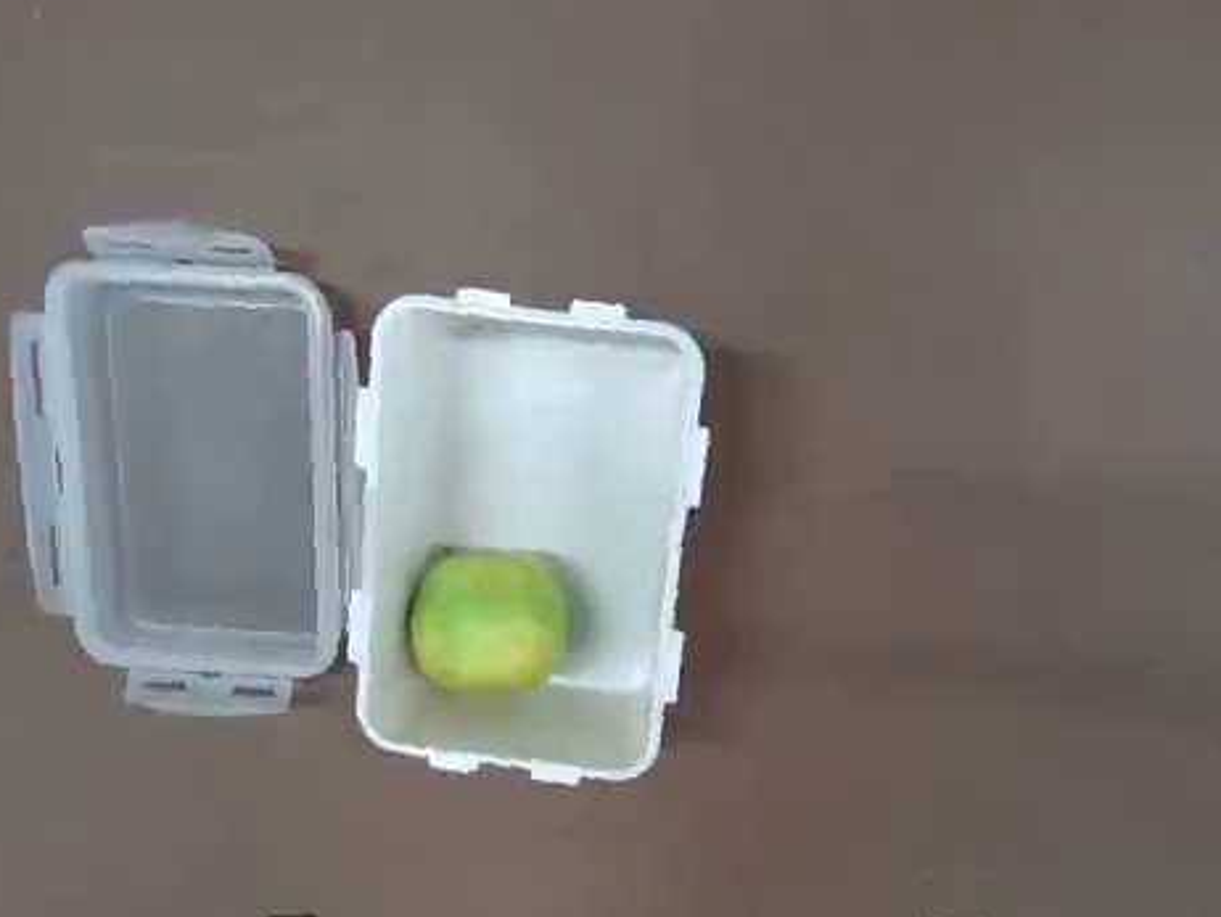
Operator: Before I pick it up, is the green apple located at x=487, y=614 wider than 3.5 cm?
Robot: Yep
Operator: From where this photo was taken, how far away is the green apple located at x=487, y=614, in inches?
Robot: I'd say 20.1 in.
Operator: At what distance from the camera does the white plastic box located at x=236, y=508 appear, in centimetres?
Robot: Somewhere near 58.3 cm.
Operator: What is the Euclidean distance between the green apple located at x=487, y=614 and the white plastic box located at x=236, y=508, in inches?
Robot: Looks like 7.2 in.
